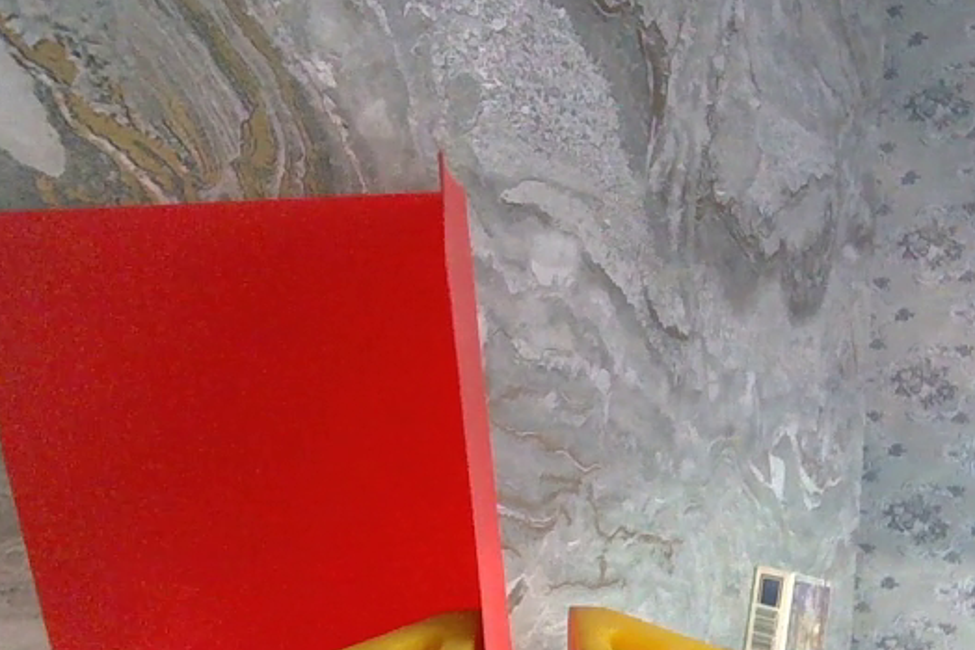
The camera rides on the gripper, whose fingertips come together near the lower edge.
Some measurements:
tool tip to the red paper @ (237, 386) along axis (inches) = 0.6
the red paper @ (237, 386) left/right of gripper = left
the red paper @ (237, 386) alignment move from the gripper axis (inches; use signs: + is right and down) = -1.5, -1.2
